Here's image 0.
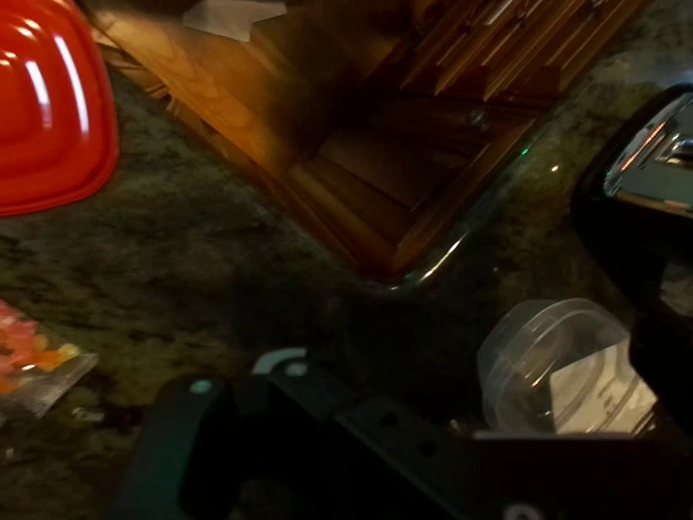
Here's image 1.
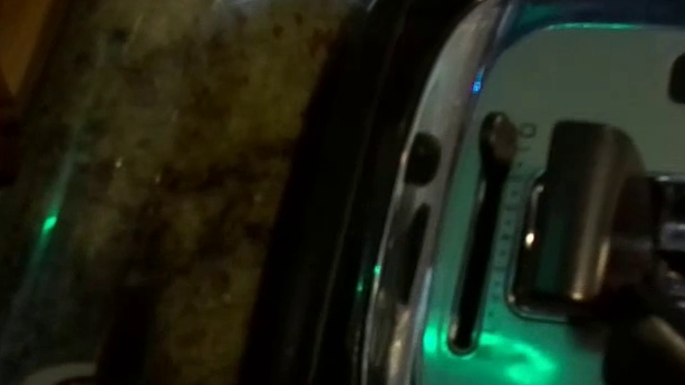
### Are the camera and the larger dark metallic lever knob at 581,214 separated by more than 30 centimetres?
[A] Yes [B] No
[B] No

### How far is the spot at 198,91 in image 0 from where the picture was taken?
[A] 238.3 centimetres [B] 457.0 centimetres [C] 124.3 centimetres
[C] 124.3 centimetres

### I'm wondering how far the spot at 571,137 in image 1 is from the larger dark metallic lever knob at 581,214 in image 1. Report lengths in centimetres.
1.8 centimetres.

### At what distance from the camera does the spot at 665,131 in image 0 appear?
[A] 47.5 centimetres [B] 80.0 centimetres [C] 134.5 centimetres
[A] 47.5 centimetres

